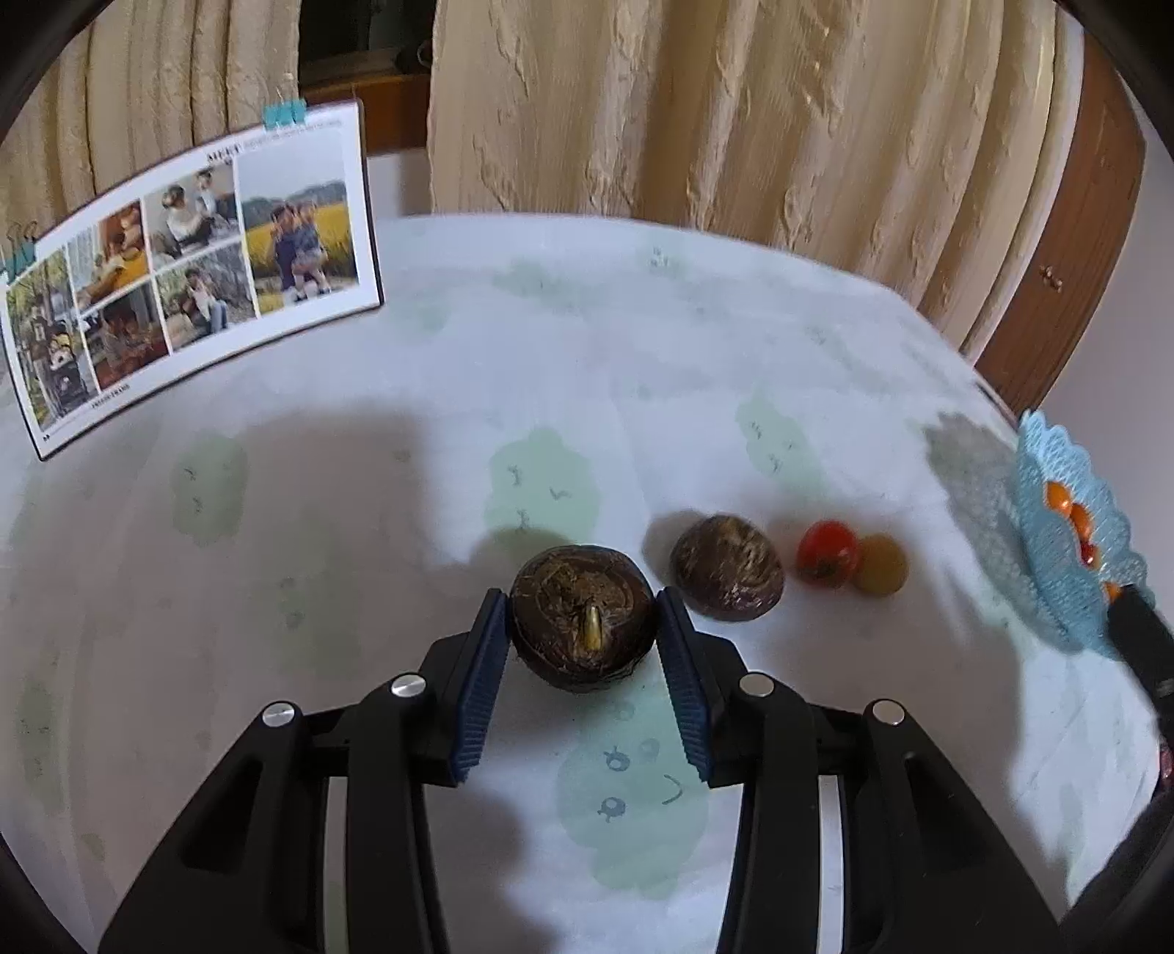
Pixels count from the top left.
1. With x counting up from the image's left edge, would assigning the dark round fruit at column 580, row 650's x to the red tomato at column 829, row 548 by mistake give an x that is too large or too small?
too small
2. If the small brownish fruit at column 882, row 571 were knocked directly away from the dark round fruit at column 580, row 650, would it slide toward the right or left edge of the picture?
right
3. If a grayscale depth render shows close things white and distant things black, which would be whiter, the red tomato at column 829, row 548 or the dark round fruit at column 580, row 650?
the dark round fruit
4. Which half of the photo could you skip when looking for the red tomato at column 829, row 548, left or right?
left
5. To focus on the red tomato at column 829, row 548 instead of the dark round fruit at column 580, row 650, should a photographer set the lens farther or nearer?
farther
